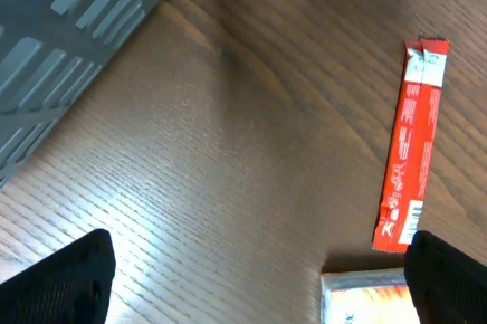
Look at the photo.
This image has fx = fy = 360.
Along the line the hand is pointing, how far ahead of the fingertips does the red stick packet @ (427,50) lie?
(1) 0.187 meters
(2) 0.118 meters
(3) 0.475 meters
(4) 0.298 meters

(1)

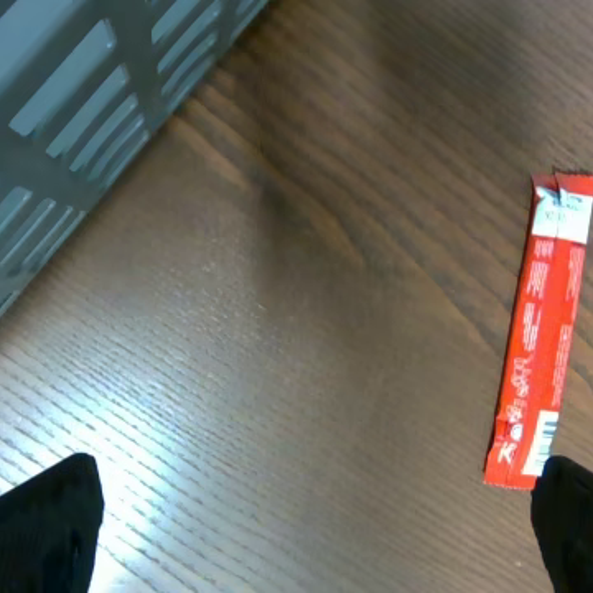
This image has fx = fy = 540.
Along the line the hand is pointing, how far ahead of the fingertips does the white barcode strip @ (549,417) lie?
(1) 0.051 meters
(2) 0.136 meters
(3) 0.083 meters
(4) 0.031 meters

(2)

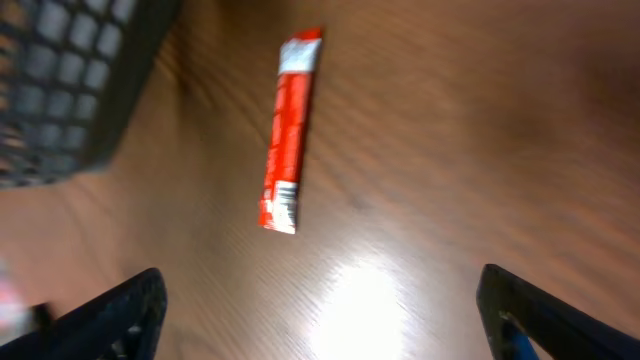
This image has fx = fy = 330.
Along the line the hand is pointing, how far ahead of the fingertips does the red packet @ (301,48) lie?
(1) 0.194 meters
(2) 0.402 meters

(1)

